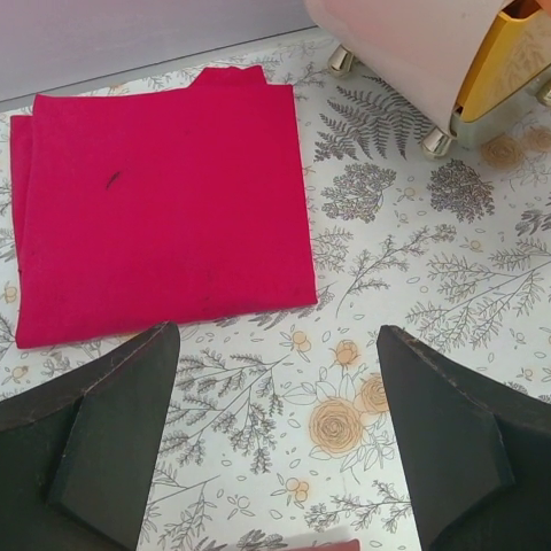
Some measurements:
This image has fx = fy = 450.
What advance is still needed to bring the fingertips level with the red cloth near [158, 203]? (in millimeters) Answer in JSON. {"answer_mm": 208}
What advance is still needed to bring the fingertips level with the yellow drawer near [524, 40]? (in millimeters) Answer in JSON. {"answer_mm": 190}
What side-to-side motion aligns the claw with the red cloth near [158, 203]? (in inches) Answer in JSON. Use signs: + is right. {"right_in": -4.0}
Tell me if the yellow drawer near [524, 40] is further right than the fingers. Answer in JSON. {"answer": true}
